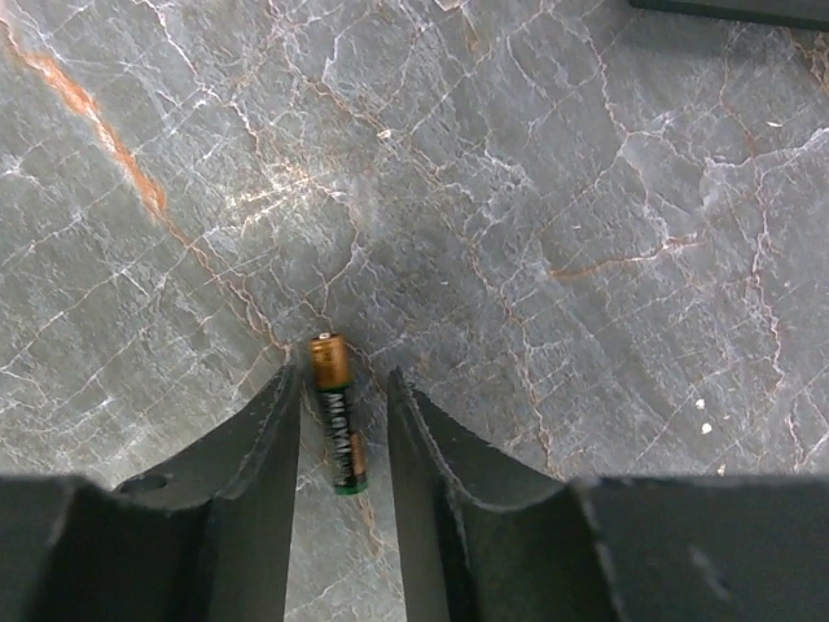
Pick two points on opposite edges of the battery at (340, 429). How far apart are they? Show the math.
True span ≈ 4.4 cm
Opposite edges: (326, 333), (350, 494)
Span in pixels = √((350 − 326)² + (494 − 333)²) = 163 px
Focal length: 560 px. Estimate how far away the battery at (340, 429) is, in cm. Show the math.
Depth = focal length × true span ÷ span in pixels = 560 × 4.4 ÷ 163 = 15.1 cm
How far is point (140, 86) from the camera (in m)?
0.15
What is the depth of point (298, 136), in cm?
15.0
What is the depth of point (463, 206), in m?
0.15
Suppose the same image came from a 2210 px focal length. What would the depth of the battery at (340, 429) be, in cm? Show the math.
Depth = focal length × true span ÷ span in pixels = 2210 × 4.4 ÷ 163 = 59.7 cm
